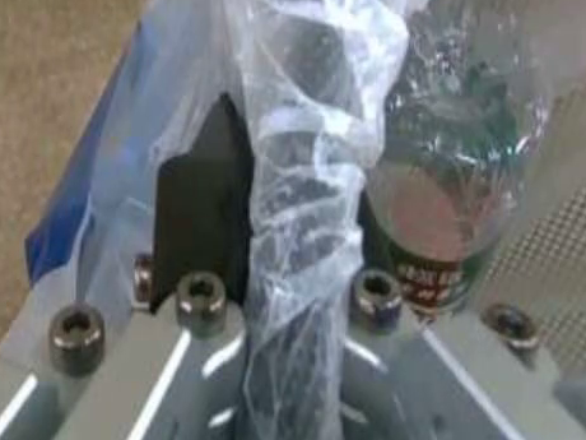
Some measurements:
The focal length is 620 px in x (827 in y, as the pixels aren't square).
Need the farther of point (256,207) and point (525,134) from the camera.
Point (525,134).
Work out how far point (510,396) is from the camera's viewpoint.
87 mm.
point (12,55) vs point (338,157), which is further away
Point (12,55).
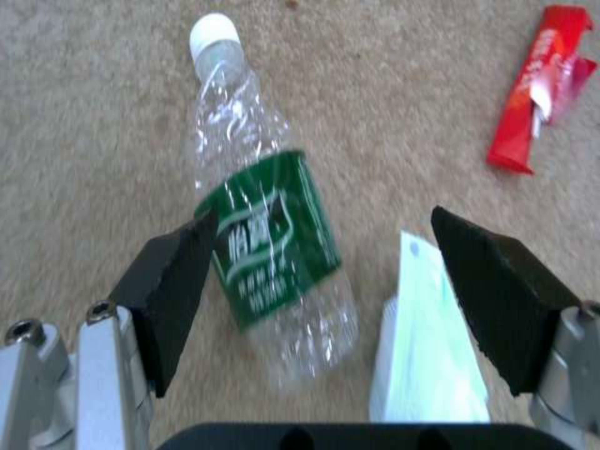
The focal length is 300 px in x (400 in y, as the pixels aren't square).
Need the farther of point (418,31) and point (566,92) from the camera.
Point (566,92).
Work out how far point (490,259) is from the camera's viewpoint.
100 mm.
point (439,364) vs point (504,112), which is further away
Point (504,112).
